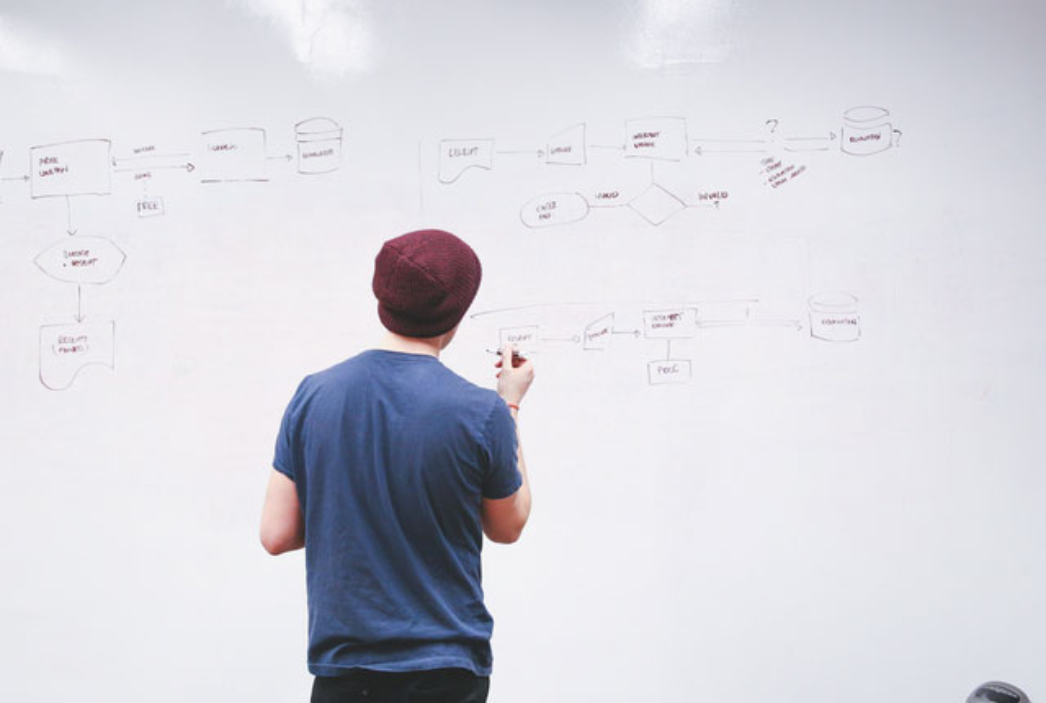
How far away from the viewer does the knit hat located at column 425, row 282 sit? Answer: 235.0 cm
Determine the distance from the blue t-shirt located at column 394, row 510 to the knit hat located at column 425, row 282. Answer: 48.4 cm
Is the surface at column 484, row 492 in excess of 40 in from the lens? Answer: Yes
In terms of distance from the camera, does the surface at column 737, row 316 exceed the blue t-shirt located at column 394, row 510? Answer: Yes
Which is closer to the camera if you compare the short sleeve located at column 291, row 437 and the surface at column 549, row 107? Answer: The short sleeve located at column 291, row 437
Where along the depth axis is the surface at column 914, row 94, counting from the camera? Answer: 349.8 cm
